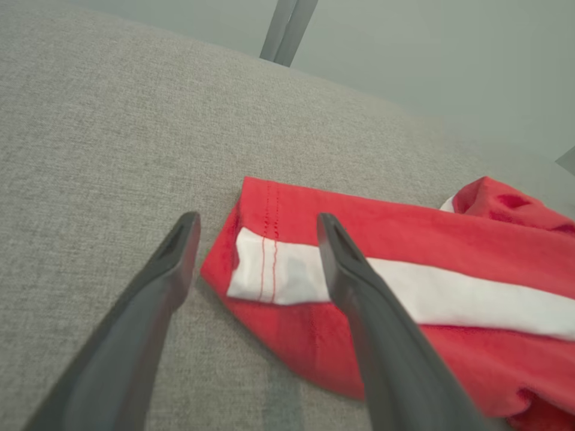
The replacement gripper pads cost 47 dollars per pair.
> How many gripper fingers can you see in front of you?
Two
> Need depth of the point at <118, 167> from the camera. Use cm. Roughly is fine. Write numbers in words.
fourteen centimetres
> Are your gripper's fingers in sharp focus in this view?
No, they look soft and blurry.
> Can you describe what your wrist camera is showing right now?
A piece of red fabric with a white stripe lies on a grey, textured surface, stretching off to the right where it is bunched up. Two dark gripper fingers reach in from the bottom, near the left end of the fabric. A plain pale grey-green background is visible beyond the surface.
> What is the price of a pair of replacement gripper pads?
A pair of replacement gripper pads costs 47 dollars.
